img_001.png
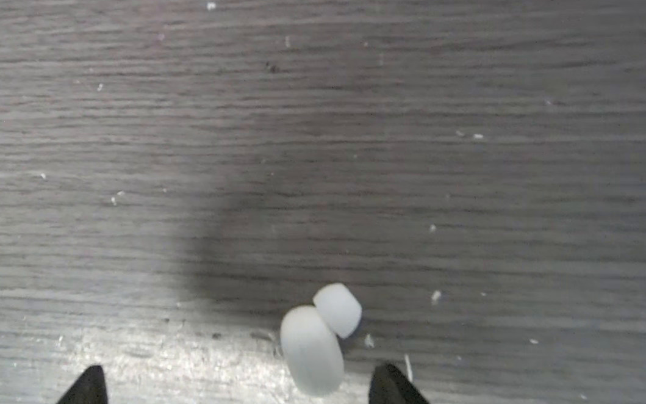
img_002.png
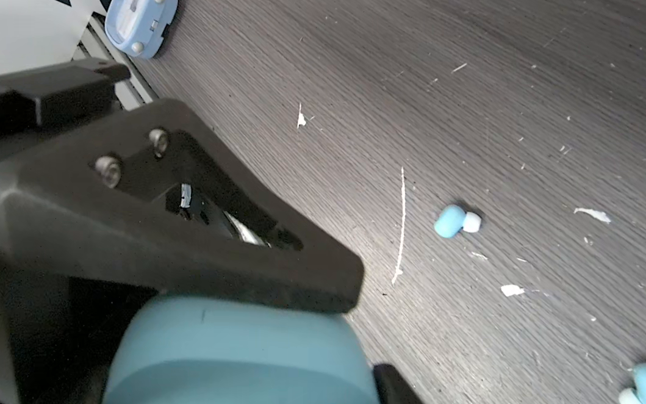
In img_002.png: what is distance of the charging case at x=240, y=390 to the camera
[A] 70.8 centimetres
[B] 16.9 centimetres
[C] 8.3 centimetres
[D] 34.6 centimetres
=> [C] 8.3 centimetres
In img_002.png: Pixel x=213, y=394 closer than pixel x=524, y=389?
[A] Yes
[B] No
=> [A] Yes
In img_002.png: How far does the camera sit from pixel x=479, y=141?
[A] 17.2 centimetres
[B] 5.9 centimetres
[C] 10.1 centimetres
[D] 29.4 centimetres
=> [D] 29.4 centimetres
